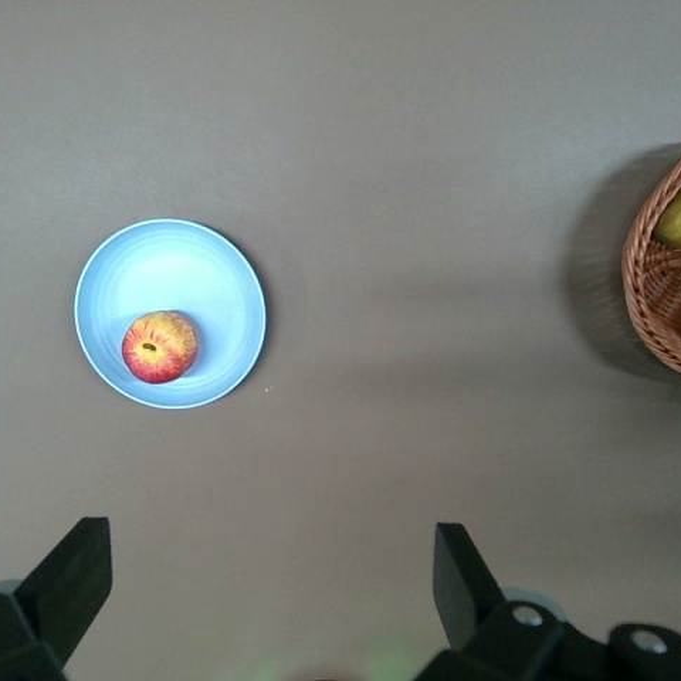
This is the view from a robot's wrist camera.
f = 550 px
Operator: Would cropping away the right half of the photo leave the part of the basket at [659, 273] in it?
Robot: no
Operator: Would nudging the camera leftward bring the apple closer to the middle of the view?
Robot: yes
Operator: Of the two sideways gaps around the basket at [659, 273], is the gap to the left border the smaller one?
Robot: no
